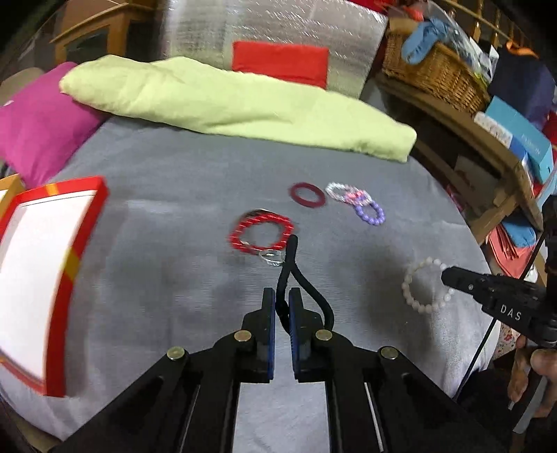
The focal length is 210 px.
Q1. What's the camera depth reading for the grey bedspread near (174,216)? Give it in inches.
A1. 9

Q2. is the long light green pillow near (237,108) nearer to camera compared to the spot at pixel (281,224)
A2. No

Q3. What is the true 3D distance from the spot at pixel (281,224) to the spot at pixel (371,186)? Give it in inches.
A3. 9

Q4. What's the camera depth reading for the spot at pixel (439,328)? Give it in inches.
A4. 8

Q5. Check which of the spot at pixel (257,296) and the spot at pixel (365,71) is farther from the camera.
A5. spot at pixel (365,71)

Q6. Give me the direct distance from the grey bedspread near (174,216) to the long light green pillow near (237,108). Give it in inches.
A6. 10

